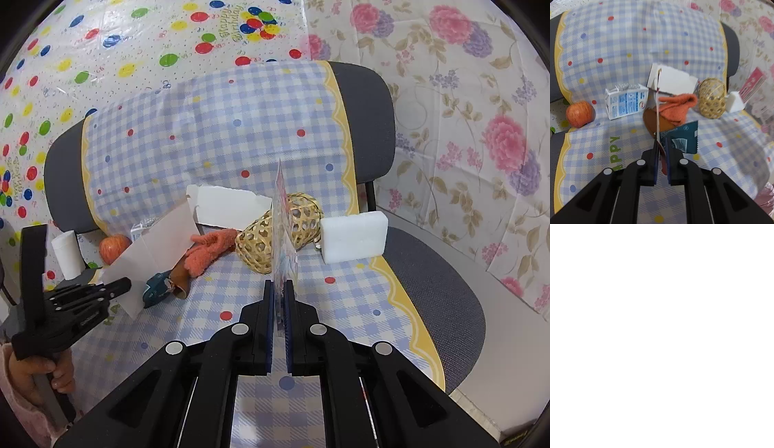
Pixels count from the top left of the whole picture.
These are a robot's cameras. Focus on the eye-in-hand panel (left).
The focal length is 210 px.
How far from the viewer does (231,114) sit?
0.34m

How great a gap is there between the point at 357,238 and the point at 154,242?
0.30m

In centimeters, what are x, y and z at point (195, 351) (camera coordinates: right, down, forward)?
(-3.2, 4.6, 7.1)

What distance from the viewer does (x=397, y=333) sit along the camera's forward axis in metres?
0.20

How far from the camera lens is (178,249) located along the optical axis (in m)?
0.31

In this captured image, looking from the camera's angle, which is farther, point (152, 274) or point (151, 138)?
point (151, 138)

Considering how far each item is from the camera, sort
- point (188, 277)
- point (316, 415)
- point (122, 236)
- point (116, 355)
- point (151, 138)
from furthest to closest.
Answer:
point (122, 236) > point (151, 138) > point (188, 277) > point (116, 355) > point (316, 415)

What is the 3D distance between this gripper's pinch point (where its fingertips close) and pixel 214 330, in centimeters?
13.6

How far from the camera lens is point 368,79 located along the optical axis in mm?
327

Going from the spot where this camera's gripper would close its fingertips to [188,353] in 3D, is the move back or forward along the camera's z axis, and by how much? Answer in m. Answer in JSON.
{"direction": "back", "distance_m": 0.064}

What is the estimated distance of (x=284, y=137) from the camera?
362 mm

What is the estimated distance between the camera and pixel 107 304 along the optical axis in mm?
148

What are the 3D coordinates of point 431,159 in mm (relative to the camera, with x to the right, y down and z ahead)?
(355, -174, 370)

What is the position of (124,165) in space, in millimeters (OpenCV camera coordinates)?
(-305, -138, 326)

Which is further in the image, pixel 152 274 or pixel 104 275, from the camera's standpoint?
pixel 152 274

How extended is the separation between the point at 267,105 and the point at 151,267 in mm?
338

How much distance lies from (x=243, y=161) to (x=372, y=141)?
25.6 cm

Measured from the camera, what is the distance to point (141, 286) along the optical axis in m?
0.24

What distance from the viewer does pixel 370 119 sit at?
0.35m

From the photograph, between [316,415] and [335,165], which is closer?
[316,415]

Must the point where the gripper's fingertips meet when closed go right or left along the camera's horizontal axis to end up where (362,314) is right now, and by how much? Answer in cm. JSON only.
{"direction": "right", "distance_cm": 10.3}

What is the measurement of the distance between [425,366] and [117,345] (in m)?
0.37

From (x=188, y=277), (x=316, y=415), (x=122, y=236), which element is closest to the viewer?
(x=316, y=415)

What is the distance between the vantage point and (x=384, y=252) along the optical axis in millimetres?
321

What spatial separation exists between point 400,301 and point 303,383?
0.524 feet

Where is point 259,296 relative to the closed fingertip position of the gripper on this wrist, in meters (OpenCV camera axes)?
(-0.025, 0.045, 0.142)

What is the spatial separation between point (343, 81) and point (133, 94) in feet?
1.46
